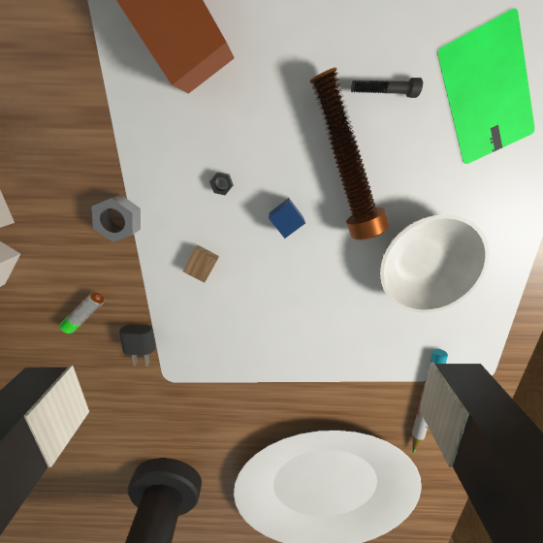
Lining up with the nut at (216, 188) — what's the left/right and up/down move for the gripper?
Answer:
left 0.041 m, up 0.034 m
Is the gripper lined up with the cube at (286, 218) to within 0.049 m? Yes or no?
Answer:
yes
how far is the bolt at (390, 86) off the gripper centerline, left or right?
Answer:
right 0.087 m
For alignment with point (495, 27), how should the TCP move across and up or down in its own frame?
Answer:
right 0.156 m, up 0.141 m
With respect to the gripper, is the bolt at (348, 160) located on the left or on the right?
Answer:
right
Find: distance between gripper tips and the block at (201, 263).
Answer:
0.187 m
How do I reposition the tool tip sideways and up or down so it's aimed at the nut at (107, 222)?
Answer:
left 0.135 m, up 0.007 m
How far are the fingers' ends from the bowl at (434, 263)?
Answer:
0.240 m
